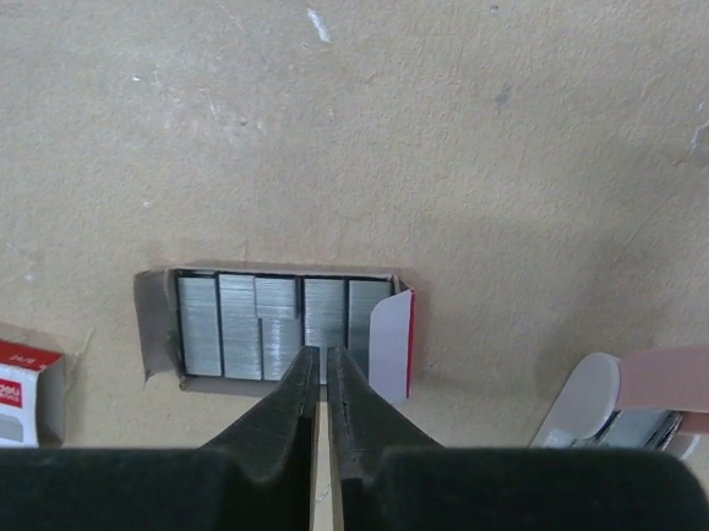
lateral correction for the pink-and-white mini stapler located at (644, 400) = right
